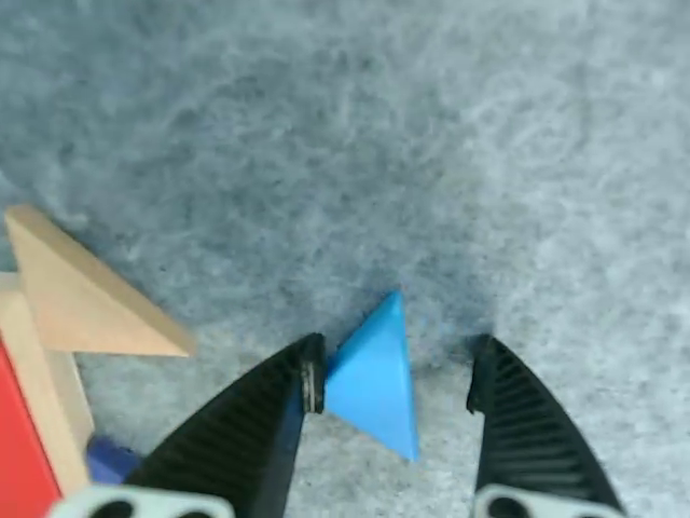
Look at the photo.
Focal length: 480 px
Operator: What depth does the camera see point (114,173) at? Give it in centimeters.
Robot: ~10.4 cm
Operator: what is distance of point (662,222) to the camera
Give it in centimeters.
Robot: ~10.2 cm
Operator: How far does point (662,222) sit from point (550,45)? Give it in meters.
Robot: ~0.044 m
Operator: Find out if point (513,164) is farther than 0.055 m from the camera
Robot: yep
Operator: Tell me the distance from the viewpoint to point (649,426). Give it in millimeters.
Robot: ~127 mm
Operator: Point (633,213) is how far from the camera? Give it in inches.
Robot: ~4.0 in
